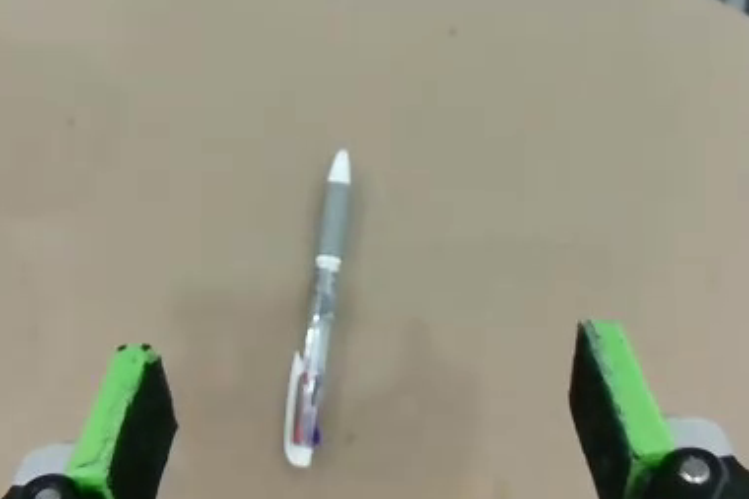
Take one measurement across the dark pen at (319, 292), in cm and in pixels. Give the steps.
Physical size ≈ 14.2 cm
Opposite edges: (297, 466), (337, 153)
Size in the image = sqrt((337 - 297)^2 + (466 - 153)^2) = 316 px
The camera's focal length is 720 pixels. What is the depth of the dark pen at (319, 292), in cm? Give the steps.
Depth = focal length * physical size / size in the image = 720 * 14.2 / 316 = 32.4 cm
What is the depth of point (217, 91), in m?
0.333
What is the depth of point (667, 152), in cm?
37.0
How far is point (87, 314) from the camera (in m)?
0.298
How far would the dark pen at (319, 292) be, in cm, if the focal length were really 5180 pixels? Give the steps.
Depth = focal length * physical size / size in the image = 5180 * 14.2 / 316 = 232.8 cm
